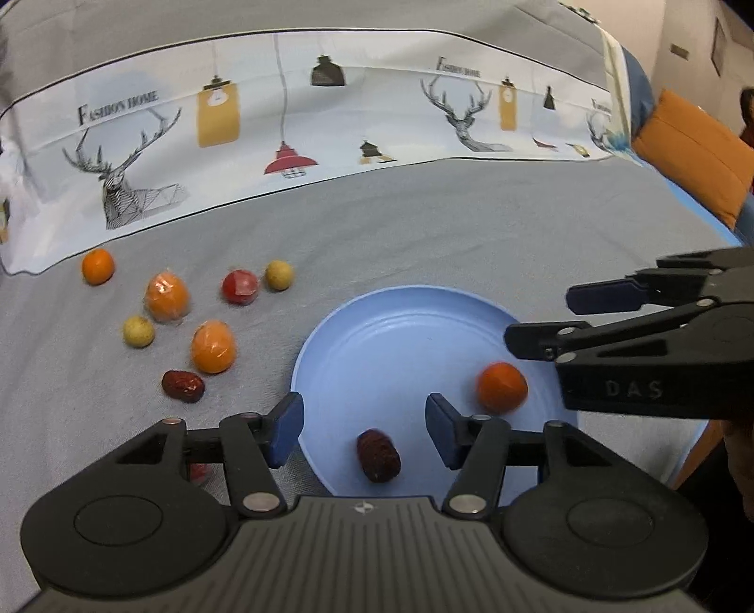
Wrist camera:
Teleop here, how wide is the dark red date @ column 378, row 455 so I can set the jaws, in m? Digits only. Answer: 0.023
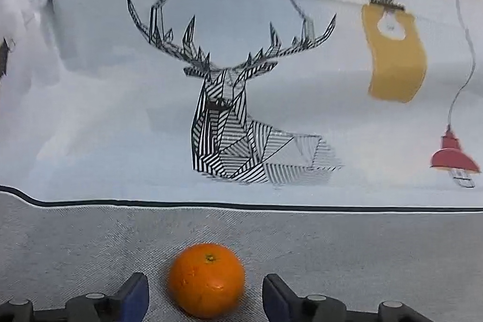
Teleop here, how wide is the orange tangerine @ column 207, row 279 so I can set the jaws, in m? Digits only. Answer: 0.039
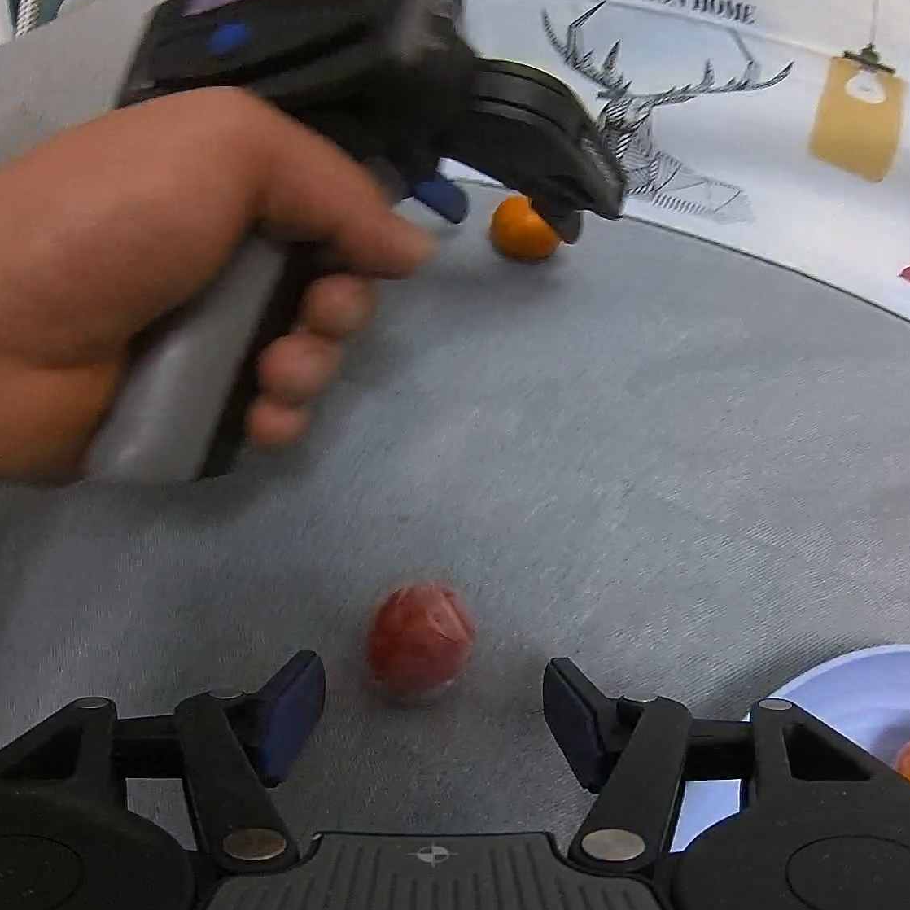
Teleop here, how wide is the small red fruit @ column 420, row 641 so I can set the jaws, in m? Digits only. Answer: 0.030
